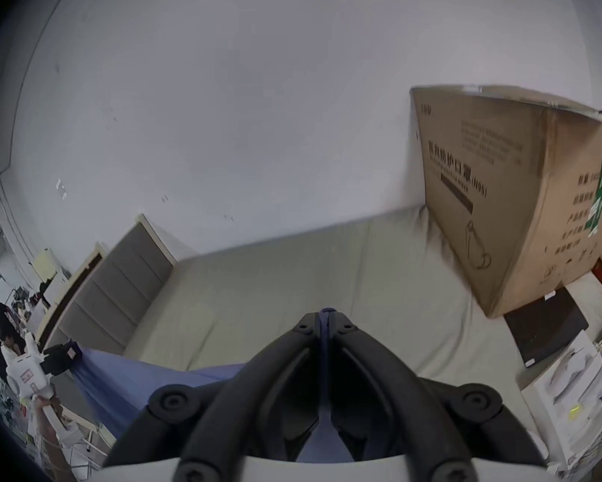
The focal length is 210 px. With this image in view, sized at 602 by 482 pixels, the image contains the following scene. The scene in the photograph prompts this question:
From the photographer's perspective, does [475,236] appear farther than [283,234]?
No

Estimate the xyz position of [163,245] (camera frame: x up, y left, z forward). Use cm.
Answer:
(-3.8, 88.4, 119.2)

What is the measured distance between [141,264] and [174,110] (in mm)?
831

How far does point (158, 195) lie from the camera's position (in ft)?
3.312

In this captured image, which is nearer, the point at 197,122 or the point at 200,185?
the point at 197,122

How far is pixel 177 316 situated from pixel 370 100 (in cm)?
118.9

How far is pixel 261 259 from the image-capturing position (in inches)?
37.04

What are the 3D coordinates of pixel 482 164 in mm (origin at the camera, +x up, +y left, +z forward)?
(161, -388, 323)

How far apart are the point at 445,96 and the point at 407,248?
50.6cm

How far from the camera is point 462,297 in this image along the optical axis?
1.513 feet

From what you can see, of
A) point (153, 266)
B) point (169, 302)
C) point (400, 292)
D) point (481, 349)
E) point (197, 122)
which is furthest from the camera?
point (153, 266)

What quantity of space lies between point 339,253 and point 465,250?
0.446 meters

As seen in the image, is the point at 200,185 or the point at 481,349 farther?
the point at 200,185

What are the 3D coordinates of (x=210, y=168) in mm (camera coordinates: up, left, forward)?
(320, 419, 881)

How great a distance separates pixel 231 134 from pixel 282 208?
400 mm

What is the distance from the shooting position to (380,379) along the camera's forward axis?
0.186 ft

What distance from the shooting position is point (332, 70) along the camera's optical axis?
0.576m

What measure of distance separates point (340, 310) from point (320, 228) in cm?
45.5

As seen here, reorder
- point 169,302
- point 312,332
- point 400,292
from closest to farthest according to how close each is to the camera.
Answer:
point 312,332, point 400,292, point 169,302

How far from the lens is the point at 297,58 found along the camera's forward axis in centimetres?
56.1

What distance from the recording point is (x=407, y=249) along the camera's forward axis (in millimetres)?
682

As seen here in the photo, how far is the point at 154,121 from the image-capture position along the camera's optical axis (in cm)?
74.7

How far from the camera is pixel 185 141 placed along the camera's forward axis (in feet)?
2.648
